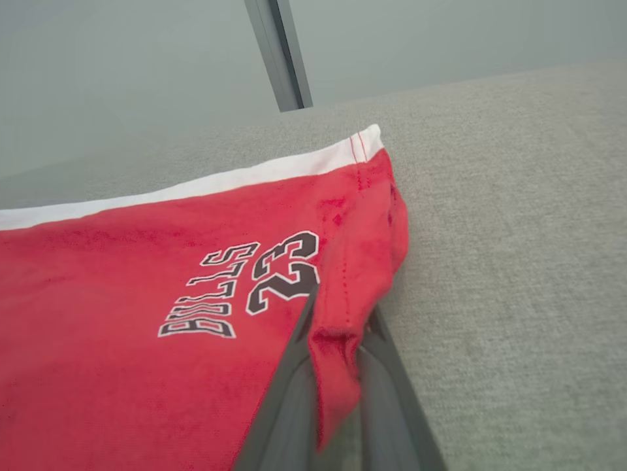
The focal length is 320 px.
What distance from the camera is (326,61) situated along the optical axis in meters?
0.58

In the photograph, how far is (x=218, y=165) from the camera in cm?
24.2

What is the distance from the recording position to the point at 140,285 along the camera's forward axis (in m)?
0.14

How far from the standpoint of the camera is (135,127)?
0.70 meters

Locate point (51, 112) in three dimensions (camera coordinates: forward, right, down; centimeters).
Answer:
(69.4, -53.1, -25.0)

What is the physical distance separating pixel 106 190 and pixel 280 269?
199mm

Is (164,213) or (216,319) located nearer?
(216,319)

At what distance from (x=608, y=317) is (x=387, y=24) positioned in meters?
0.57

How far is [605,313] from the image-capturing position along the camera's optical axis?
96 mm

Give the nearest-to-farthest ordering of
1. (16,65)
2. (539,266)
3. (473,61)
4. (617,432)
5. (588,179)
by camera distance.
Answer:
(617,432), (539,266), (588,179), (473,61), (16,65)

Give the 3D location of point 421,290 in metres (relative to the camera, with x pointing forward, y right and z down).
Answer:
(0.119, 0.041, 0.021)

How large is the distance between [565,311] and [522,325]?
1.5cm

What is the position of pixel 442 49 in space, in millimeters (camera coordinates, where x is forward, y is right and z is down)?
(546, 216, -311)

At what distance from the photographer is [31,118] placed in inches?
27.82

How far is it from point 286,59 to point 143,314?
1.924ft

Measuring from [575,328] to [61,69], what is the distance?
2.758 ft

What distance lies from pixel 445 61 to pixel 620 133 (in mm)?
466

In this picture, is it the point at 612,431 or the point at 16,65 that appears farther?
the point at 16,65

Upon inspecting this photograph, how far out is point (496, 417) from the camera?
0.08 metres

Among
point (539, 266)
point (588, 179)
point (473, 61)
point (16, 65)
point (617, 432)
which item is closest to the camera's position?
point (617, 432)

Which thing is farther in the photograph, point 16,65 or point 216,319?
point 16,65

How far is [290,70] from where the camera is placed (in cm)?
61.3

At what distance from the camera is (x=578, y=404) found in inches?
3.16
